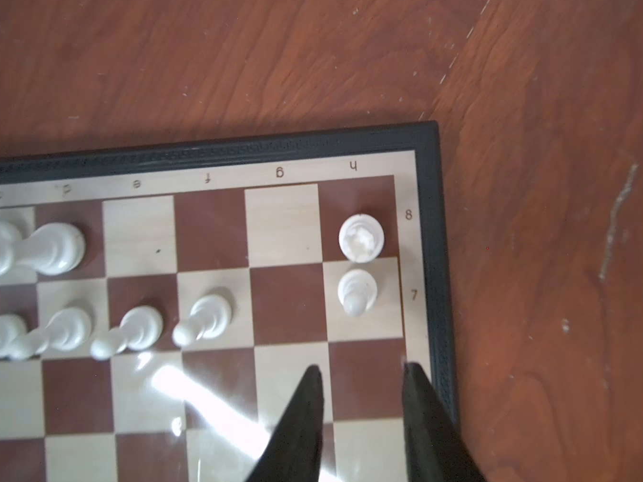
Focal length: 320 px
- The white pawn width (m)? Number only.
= 0.017
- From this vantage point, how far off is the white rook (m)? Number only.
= 0.128
